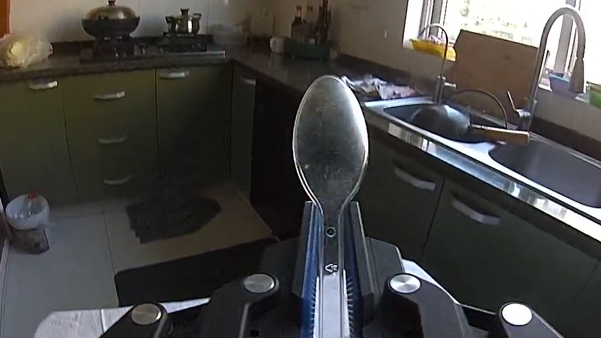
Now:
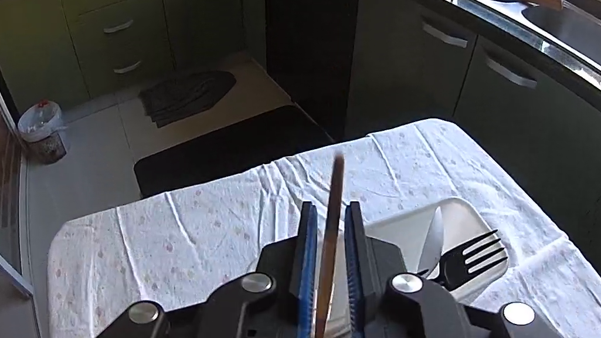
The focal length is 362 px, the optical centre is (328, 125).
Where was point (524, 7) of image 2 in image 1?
[492, 146]
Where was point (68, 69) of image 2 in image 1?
[61, 169]
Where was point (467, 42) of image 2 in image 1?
[435, 185]
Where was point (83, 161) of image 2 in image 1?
[65, 260]
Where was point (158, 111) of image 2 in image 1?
[142, 227]
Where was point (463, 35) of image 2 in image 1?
[431, 179]
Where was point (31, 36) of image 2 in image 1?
[30, 128]
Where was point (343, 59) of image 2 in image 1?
hidden
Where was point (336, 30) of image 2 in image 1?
hidden
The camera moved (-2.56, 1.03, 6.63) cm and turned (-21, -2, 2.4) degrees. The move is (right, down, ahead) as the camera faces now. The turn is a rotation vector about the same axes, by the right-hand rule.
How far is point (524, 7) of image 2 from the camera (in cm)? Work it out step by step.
Match in image 1: (492, 146)
Lens distortion: too large to triangulate
Depth by eye ≈ 77.8 cm
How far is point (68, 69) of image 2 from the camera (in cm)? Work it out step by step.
Match in image 1: (61, 169)
Lens distortion: too large to triangulate
Depth by eye ≈ 136.8 cm
